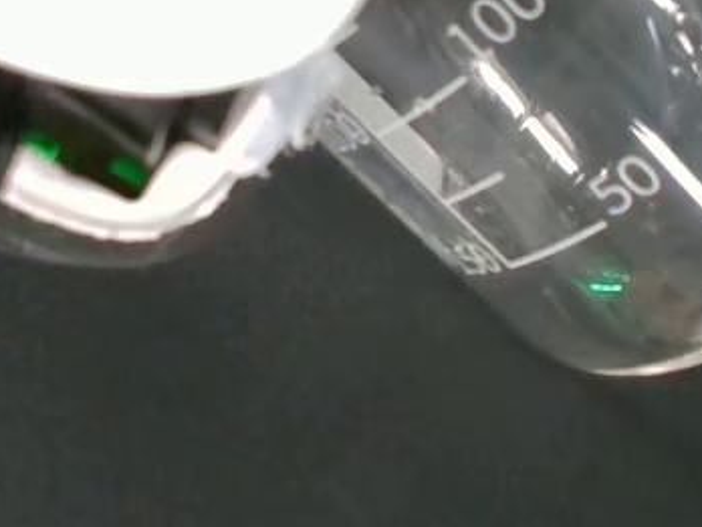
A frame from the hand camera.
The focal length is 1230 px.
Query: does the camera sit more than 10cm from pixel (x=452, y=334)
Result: Yes
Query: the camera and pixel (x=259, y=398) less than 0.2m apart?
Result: No
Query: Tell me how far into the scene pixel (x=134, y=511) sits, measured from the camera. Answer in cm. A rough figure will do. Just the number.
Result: 27
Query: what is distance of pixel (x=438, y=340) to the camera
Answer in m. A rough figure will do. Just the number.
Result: 0.29
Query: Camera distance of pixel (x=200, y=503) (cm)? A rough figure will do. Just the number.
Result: 27
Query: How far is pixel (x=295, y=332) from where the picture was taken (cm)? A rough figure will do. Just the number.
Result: 28
